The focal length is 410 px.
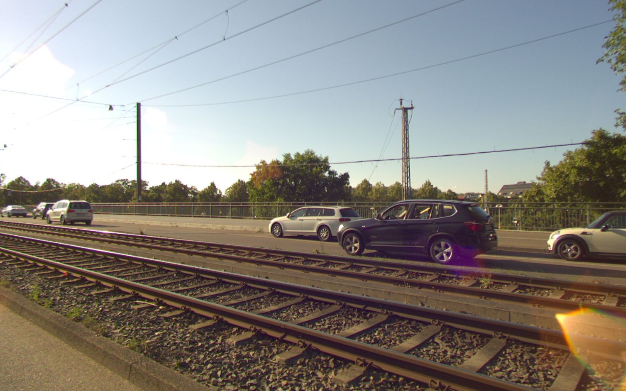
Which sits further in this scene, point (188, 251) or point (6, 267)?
point (188, 251)

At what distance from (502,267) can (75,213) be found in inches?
1052

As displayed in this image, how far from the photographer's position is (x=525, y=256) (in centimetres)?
968

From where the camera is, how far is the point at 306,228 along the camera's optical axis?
1792cm

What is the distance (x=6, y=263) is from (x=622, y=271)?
1429 centimetres

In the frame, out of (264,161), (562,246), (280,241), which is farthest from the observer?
(264,161)

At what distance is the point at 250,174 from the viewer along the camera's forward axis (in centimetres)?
3601

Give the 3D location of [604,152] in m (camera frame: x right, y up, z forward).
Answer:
(12.21, 1.74, 17.59)

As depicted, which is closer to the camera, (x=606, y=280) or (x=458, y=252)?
(x=606, y=280)

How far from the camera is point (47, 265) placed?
847 centimetres

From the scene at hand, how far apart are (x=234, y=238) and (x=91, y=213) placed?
50.2ft

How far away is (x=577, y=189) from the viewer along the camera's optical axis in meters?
18.2

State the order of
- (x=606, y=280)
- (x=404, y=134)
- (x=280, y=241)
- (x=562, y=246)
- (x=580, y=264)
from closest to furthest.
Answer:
1. (x=606, y=280)
2. (x=580, y=264)
3. (x=562, y=246)
4. (x=280, y=241)
5. (x=404, y=134)

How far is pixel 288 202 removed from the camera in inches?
1269

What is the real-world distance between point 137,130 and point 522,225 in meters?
40.5

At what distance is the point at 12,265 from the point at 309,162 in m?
26.9

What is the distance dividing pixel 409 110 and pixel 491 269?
109 feet

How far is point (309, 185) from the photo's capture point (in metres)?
33.6

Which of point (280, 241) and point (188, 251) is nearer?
point (188, 251)

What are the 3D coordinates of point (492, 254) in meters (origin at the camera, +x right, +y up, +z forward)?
(4.23, -1.36, 9.85)

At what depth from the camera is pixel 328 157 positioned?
123 ft

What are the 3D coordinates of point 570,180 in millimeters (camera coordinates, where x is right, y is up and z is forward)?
(11106, 625, 18107)

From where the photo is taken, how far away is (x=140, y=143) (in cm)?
4244
